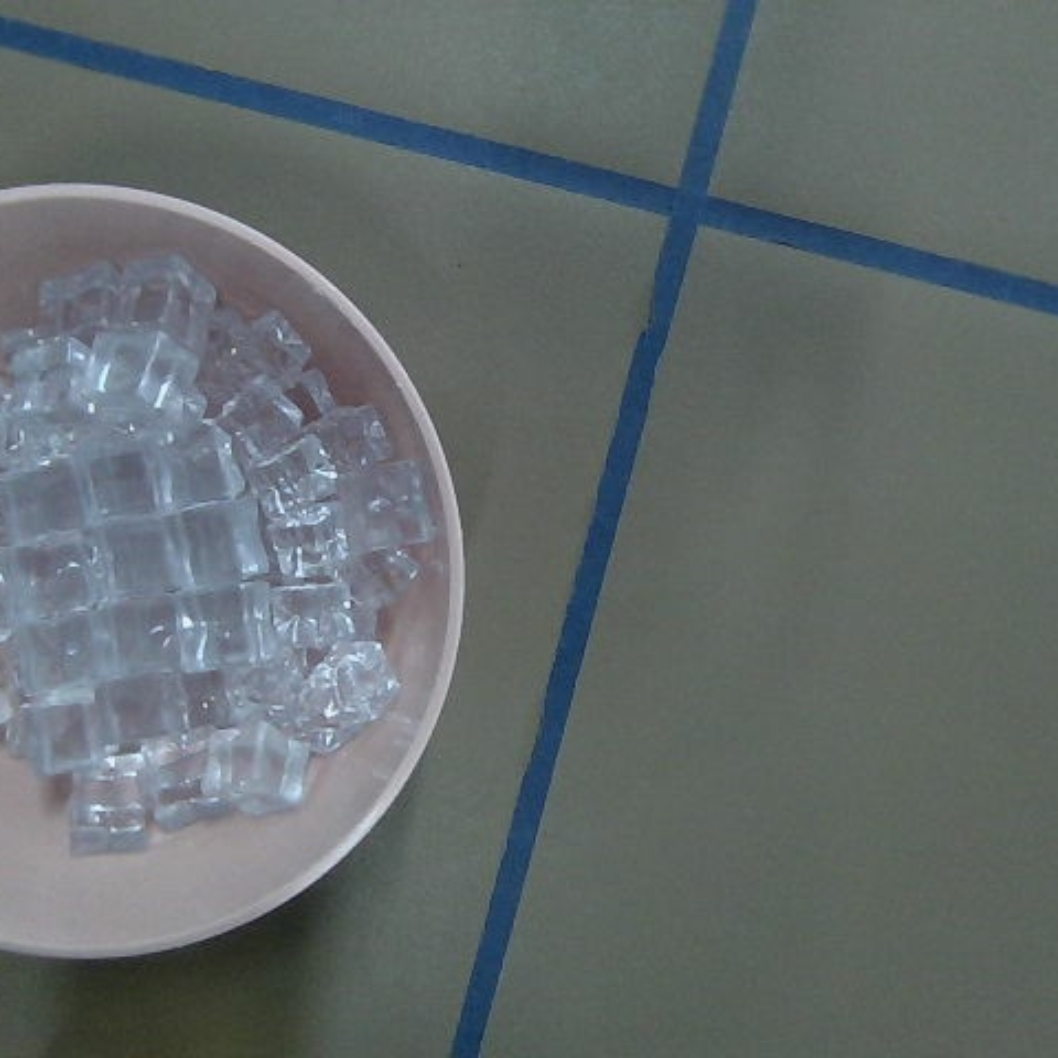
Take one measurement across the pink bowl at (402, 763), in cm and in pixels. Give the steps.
Physical size ≈ 19.9 cm
Edges: (119, 188), (119, 955)
Size in pixels = 955 - 188 = 767 px
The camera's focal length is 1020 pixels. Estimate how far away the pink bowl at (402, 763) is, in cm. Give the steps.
Depth = focal length * physical size / size in pixels = 1020 * 19.9 / 767 = 26.5 cm
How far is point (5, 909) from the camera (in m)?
0.28
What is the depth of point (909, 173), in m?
0.35
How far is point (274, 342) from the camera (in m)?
0.30
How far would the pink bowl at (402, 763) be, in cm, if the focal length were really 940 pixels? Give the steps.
Depth = focal length * physical size / size in pixels = 940 * 19.9 / 767 = 24.4 cm
